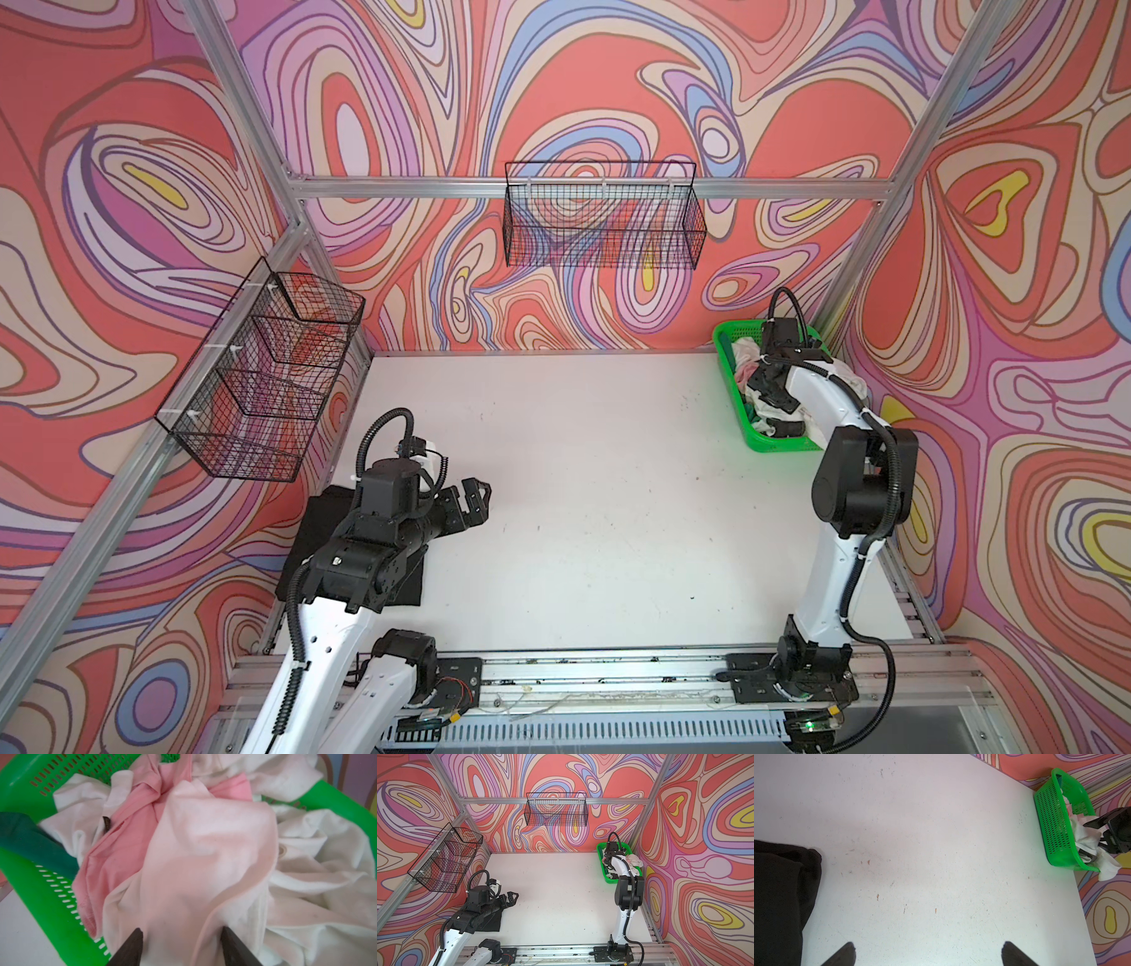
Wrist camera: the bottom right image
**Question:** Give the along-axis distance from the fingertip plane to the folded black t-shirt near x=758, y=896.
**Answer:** 8.3 cm

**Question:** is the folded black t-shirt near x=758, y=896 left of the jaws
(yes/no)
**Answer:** Yes

